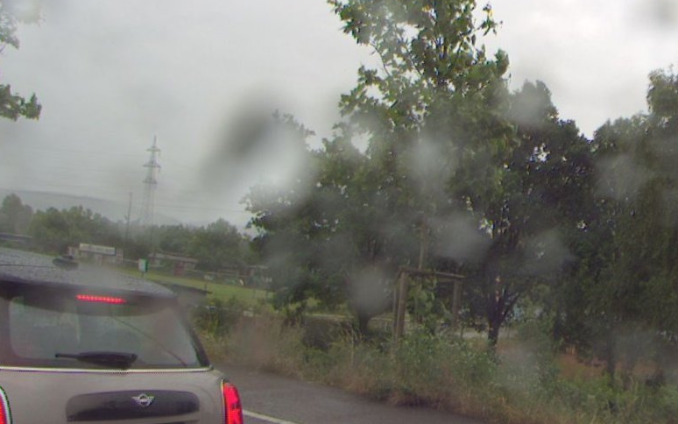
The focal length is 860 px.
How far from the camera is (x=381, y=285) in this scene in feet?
139

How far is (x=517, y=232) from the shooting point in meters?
41.8

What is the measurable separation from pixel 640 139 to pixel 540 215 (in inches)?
335

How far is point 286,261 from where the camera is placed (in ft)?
141

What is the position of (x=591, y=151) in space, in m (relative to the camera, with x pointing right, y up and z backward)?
(11.91, 2.76, -39.86)

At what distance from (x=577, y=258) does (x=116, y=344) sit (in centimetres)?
3564

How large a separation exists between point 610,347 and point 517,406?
1190 inches

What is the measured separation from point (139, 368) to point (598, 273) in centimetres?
4138

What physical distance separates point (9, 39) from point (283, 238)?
27602mm

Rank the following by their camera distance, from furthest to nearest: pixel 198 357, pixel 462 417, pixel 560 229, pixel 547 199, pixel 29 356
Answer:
pixel 547 199, pixel 560 229, pixel 462 417, pixel 198 357, pixel 29 356

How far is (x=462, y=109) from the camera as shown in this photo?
10.5m

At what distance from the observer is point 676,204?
99.1 ft

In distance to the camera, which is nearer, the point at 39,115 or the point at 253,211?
the point at 39,115

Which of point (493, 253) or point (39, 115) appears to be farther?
point (493, 253)

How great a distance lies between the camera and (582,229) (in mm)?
38201

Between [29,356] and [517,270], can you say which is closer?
[29,356]

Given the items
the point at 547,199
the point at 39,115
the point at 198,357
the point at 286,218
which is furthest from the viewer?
the point at 286,218

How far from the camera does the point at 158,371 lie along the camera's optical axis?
12.7 ft

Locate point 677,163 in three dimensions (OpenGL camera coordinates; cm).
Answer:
(1328, 193, -3276)

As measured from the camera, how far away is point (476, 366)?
963cm

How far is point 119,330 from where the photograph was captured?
13.1 feet

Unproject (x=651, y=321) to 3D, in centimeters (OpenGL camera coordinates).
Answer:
(1260, -416, -3328)

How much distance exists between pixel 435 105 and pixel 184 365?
706 centimetres
